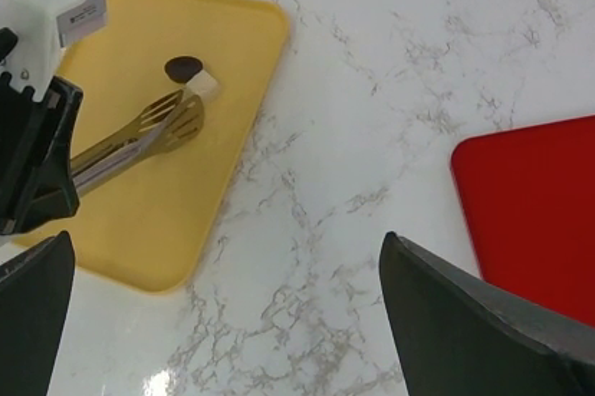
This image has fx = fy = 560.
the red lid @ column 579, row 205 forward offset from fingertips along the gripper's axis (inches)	6.9
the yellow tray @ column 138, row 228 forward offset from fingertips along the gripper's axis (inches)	8.1
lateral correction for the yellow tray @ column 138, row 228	left
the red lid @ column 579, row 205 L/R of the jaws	right
